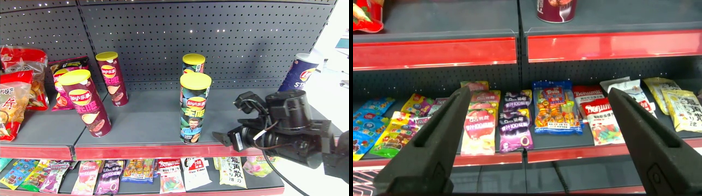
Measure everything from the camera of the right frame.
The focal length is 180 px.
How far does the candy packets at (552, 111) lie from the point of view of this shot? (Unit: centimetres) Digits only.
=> 64.0
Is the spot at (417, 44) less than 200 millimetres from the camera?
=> No
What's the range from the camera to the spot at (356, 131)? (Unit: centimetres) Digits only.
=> 61.6
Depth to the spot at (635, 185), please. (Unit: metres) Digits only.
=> 0.905
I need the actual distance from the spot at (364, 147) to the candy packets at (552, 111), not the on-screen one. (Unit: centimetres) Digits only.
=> 64.2
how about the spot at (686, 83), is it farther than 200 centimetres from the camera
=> No
